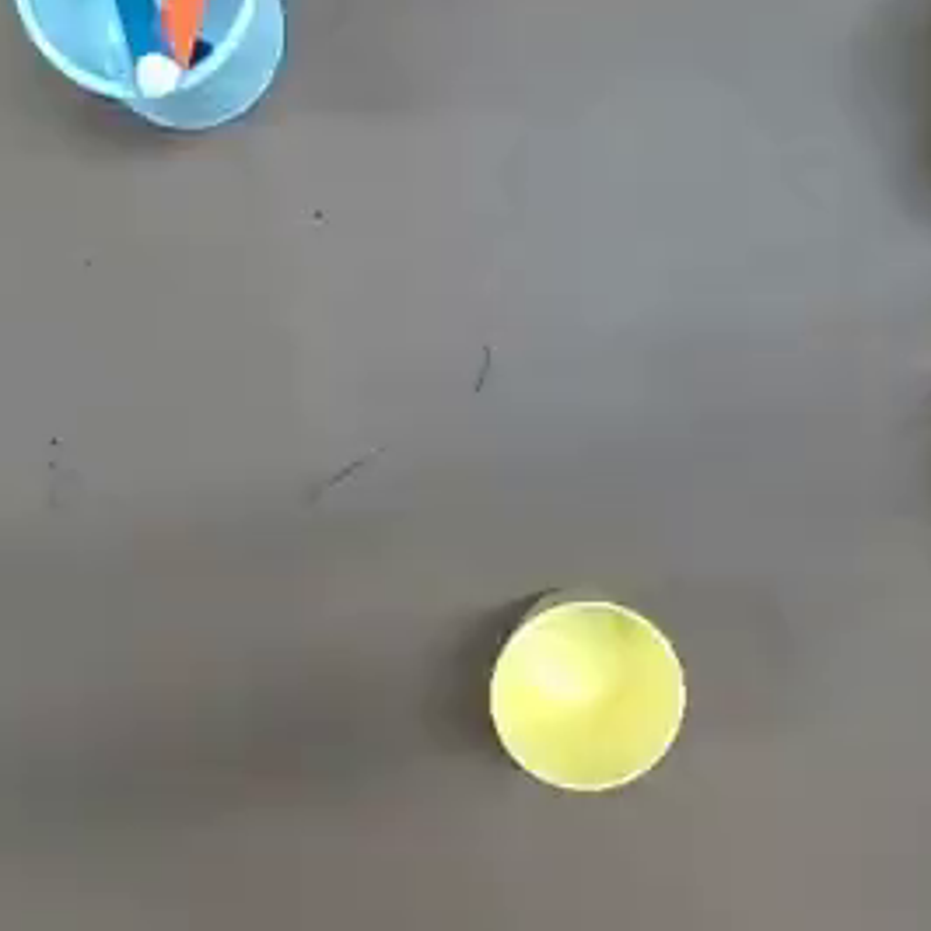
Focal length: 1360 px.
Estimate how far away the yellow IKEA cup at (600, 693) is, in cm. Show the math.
True size: about 7.7 cm
Edge pixels: (491, 693), (684, 693)
Size in the image = 684 - 491 = 193 px
Distance = focal length * true size / size in the image = 1360 * 7.7 / 193 = 54.3 cm
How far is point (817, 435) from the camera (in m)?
0.598
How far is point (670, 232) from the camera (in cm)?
58.5
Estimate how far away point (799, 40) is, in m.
0.571
